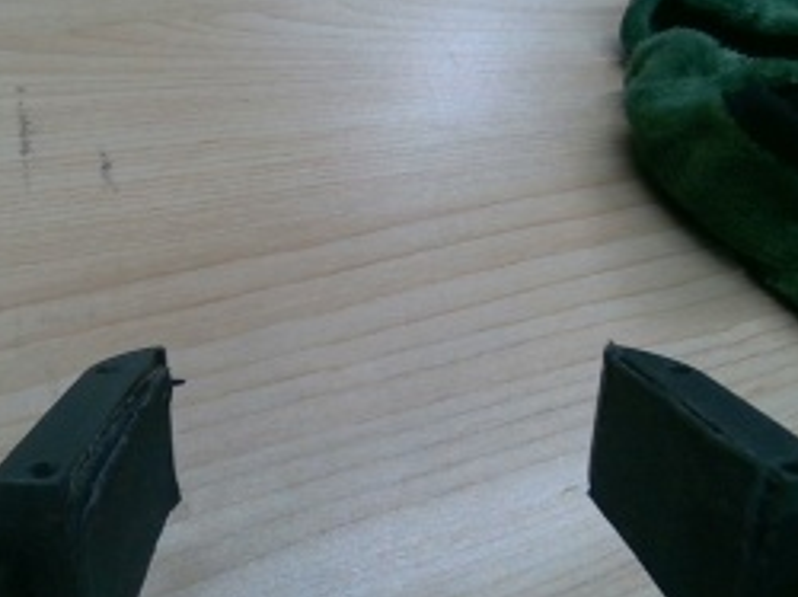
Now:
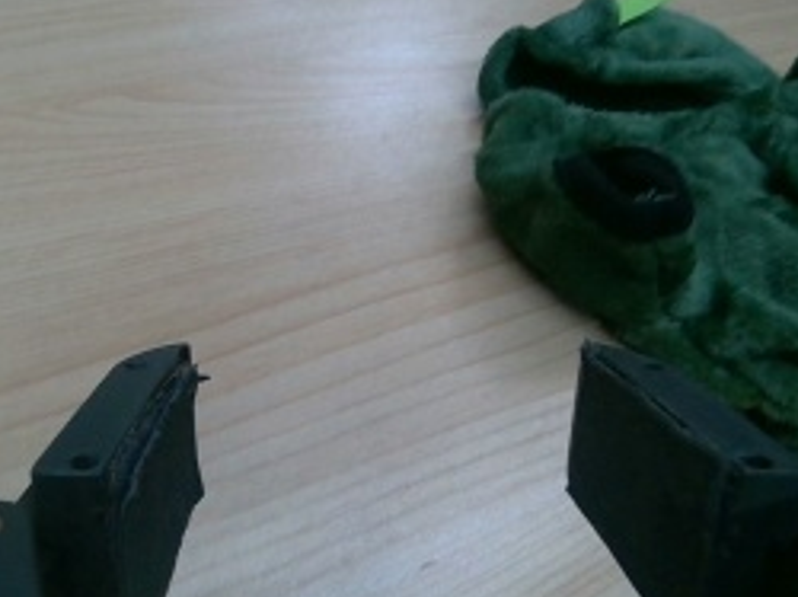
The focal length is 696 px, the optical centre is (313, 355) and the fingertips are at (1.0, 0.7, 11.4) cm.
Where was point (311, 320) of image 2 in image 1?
[448, 242]
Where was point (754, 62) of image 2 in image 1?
out of view
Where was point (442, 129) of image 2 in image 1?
[579, 70]
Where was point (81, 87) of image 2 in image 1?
[217, 1]
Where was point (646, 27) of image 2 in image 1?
out of view
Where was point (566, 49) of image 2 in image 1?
out of view
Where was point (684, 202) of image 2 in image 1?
out of view
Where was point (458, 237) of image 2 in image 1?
[598, 176]
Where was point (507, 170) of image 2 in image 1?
[665, 103]
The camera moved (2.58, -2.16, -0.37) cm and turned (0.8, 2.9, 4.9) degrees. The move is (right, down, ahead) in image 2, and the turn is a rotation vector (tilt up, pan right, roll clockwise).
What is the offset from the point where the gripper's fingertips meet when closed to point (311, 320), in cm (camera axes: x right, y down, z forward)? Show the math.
Same point in image 1: (448, 242)
Lens distortion: small
Without the rotation = (448, 242) rotated by (-0.8, -2.9, -4.9) degrees = (402, 243)
Parallax in x = 402 - 311 = 91 px
Pixels from centre = 402 - 313 = 89 px
Depth = (focal length × move right - pixels from centre × move ahead) / parallax = (696 × 2.58 - 89 × (-0.37)) / 91 = (1795.68 - (-32.93)) / 91 = 1828.61 / 91 = 20.1 cm
Right of the camera = (x - centre x) × depth / focal length = (311 - 313) × 20.1 / 696 = -0.1 cm
Down from the camera = (y - centre y) × depth / focal length = (320 - 355) × 20.1 / 696 = -1.0 cm
Offset = (right, down, depth) - fingertips = (-0.1, -1.0, 20.1) - (1.0, 0.7, 11.4) = (-1.1, -1.7, 8.7) cm
Would the fingertips close on that exact spot? no
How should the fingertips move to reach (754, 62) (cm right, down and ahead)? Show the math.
Same point in image 1: out of view, so can't triangulate
Depth ≈ 26.3 cm
Right of the camera ≈ 16.9 cm
Down from the camera ≈ -11.2 cm
Offset = (right, down, depth) - fingertips = (16.9, -11.2, 26.3) - (1.0, 0.7, 11.4) = (15.9, -11.9, 14.9) cm
Would the fingertips close on that exact spot? no
